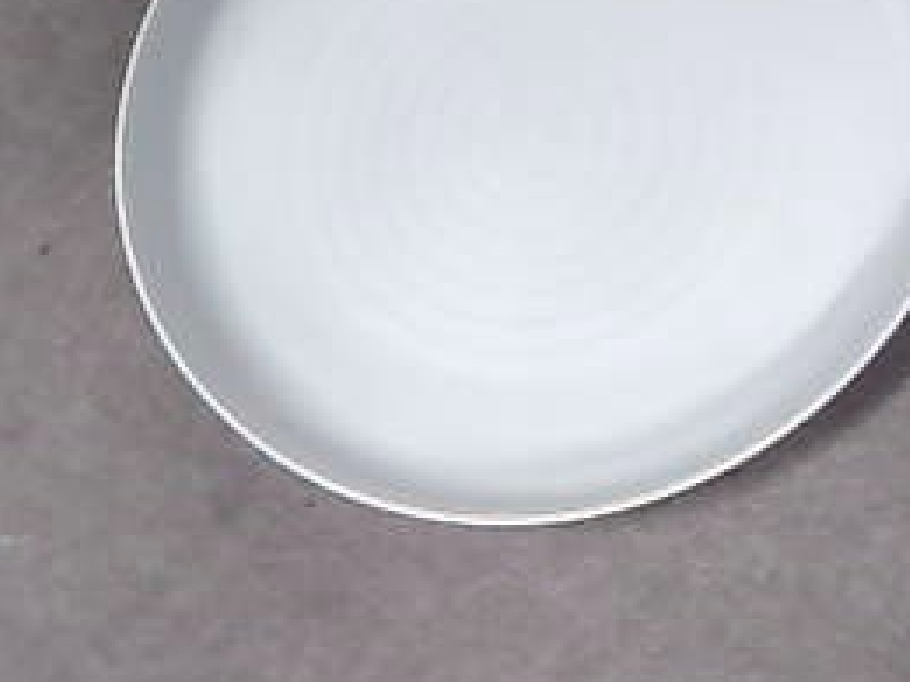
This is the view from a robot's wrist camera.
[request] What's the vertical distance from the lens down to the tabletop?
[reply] The camera is at 12.8 inches.
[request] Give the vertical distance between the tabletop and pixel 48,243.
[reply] It's 0.0 inches up.
